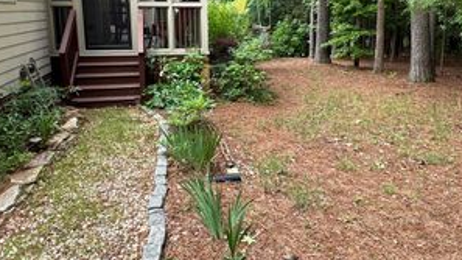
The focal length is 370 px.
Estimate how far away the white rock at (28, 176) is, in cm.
343.9
